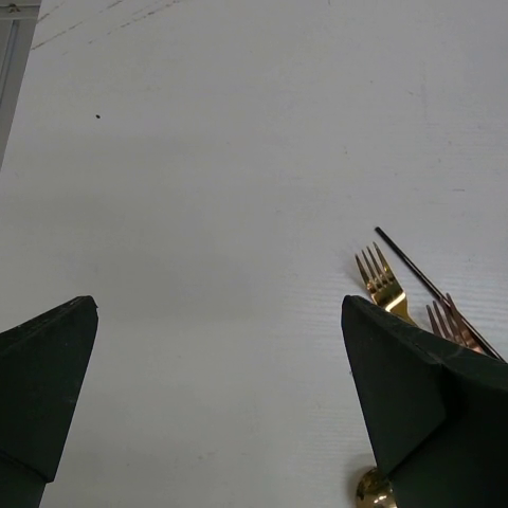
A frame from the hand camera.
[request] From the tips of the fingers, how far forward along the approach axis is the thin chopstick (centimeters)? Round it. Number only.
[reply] 6
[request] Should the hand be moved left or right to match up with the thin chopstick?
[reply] right
